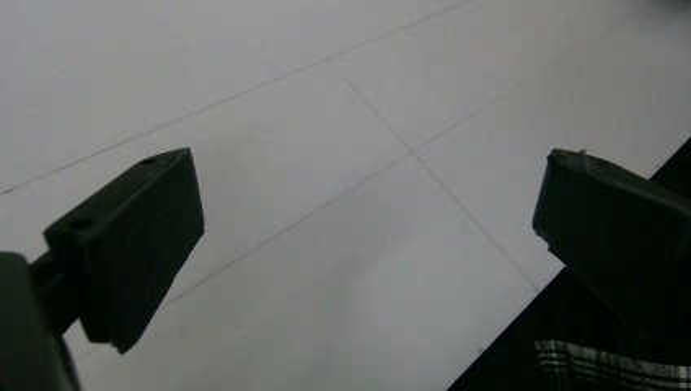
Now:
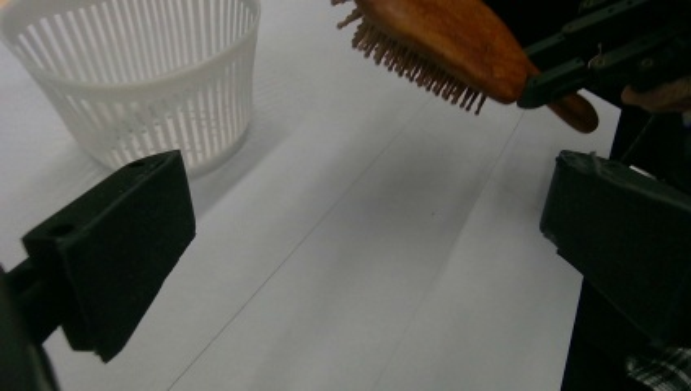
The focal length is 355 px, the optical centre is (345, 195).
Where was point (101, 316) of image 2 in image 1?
on the gripper
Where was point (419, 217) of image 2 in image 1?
[556, 22]
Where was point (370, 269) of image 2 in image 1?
[505, 38]
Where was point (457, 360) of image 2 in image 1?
[570, 112]
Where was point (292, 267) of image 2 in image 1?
[442, 19]
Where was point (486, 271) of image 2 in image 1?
[612, 71]
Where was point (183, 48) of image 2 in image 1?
out of view
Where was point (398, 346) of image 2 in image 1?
[520, 86]
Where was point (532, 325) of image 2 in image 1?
[650, 117]
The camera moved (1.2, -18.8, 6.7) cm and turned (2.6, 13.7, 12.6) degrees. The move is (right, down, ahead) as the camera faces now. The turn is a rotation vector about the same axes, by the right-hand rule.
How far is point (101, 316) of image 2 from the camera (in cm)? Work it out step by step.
Match in image 1: it moves with the camera, so can't triangulate
Estimated depth ≈ 5.9 cm
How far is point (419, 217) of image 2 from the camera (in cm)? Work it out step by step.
Match in image 1: (556, 22)
Lens distortion: small
Corrected for the turn = (556, 22) rotated by (-2.6, -13.7, -12.6) degrees = (416, 27)
Disparity in y = 27 - 217 = -190 px
Pixels from centre = 27 - 195 = -168 px
Depth = (focal length × move down - pixels from centre × move ahead) / disparity = (355 × (-18.8) - (-168) × 6.7) / (-190) = (-6674 - (-1125.6)) / (-190) = -5548.4 / (-190) = 29.2 cm
